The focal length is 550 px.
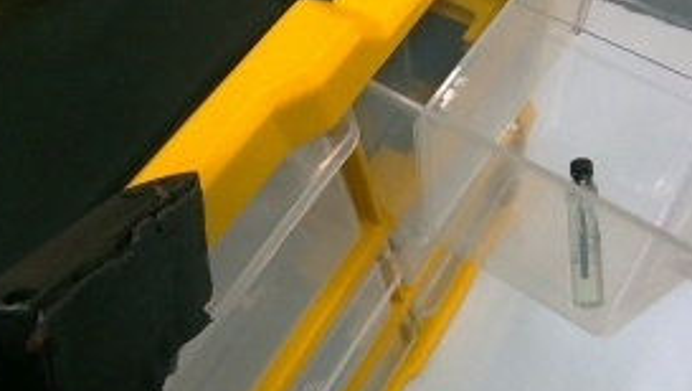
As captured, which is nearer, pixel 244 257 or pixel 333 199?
pixel 244 257

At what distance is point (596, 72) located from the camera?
213 mm

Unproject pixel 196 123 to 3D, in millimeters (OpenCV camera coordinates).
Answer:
(-27, -13, 105)

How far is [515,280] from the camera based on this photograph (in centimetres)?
17.1

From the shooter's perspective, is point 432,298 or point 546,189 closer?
point 546,189

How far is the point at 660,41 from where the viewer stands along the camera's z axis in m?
0.199

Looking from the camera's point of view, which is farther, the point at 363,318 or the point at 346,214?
the point at 363,318

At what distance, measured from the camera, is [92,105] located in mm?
112

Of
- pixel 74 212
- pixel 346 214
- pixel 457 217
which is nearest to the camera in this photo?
pixel 74 212

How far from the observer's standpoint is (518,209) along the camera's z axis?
0.439 feet

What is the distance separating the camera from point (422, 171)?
15.1 cm

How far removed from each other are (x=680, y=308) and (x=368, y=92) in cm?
34.6

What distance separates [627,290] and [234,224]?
0.095m

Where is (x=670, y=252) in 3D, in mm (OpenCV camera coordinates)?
(65, 12, 104)

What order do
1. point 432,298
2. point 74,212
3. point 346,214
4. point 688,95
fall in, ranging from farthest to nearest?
point 432,298 → point 688,95 → point 346,214 → point 74,212

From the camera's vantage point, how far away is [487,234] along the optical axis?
0.158 metres

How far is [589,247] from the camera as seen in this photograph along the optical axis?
0.124 meters

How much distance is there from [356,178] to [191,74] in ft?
0.227

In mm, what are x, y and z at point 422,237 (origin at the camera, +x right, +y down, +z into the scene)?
(30, 16, 214)

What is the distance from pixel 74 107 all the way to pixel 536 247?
11.1cm

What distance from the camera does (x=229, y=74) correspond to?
11.2 centimetres

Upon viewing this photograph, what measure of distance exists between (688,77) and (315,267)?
0.162 m
